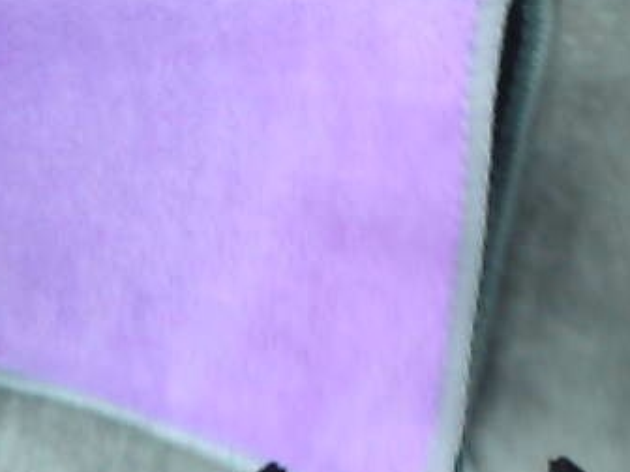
(1) How far does the camera sit from the cloth at pixel [190, 197], in cm? Format: JSON
Solution: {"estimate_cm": 23.1}
(2) Estimate depth: pixel [555, 195]. (Unit: cm) Format: JSON
Solution: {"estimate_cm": 17.6}
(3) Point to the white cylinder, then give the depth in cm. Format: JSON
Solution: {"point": null, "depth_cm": null}
